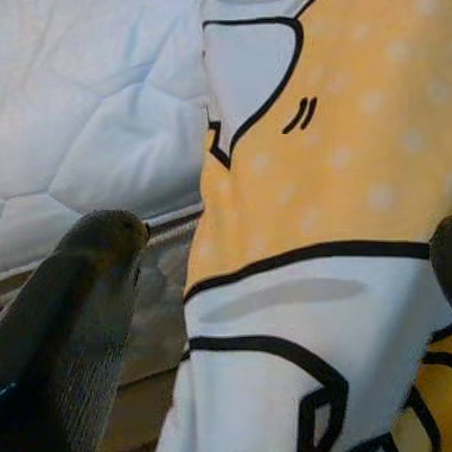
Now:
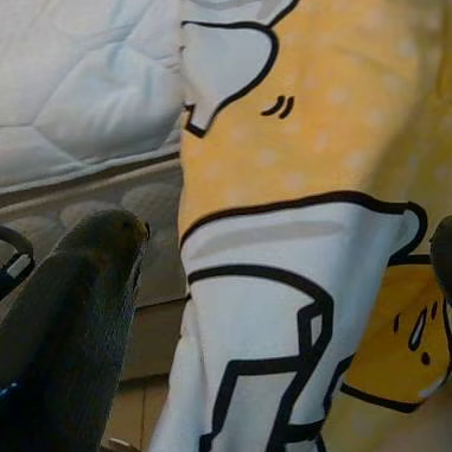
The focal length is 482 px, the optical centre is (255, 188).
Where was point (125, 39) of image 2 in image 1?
[145, 79]
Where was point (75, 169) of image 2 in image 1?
hidden
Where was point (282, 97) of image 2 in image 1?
moved
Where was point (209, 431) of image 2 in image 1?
out of view
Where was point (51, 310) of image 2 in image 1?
on the gripper
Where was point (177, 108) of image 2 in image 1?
hidden
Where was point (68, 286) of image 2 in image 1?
on the gripper
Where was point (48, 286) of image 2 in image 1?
on the gripper
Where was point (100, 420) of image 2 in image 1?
on the gripper
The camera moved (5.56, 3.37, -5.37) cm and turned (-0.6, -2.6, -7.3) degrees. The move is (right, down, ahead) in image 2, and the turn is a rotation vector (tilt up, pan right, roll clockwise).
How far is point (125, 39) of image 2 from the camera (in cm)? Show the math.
Same point in image 1: (145, 79)
Lens distortion: small
With the camera's turn undone = (145, 79) rotated by (0.6, 2.6, 7.3) degrees = (182, 63)
Shift in x = 182 - 125 = 57 px
Pixels from centre = 182 - 255 = -73 px
Depth = (focal length · move right - pixels from centre · move ahead) / shift = (482 · 5.56 - (-73) · (-5.37)) / 57 = (2679.92 - 392.01) / 57 = 2287.91 / 57 = 40.1 cm
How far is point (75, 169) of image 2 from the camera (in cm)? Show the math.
Same point in image 1: hidden, so can't triangulate
Estimated depth ≈ 41.1 cm
